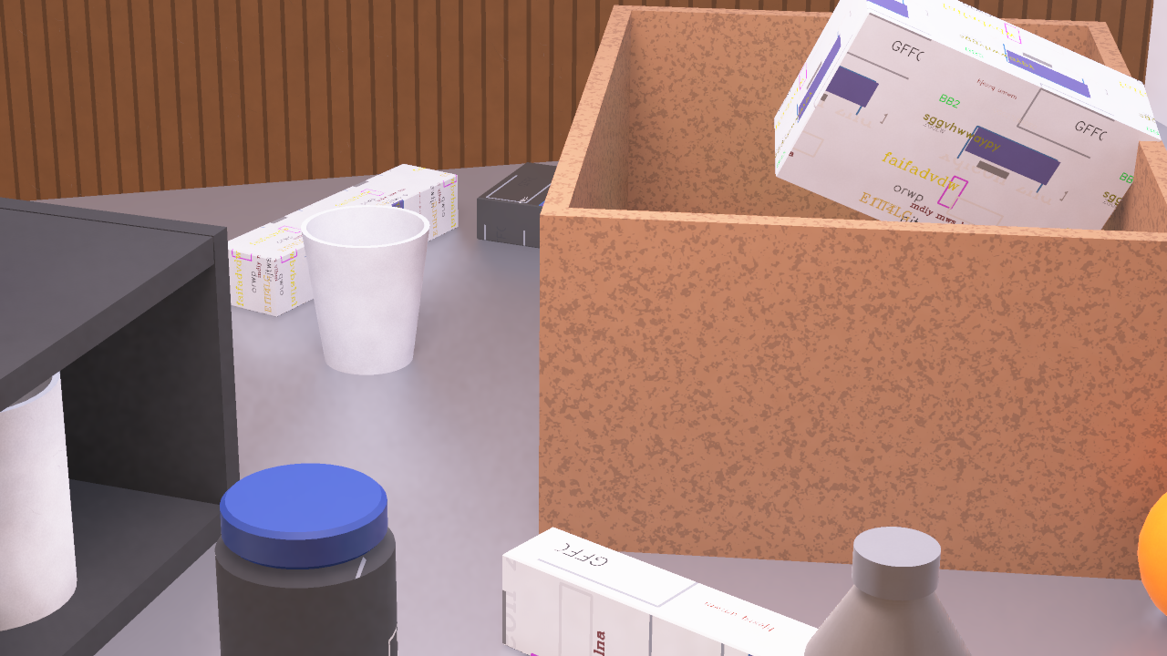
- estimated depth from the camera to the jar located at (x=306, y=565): 805 mm
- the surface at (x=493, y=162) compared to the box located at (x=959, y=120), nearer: the box located at (x=959, y=120)
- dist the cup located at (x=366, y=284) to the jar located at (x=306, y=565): 465 mm
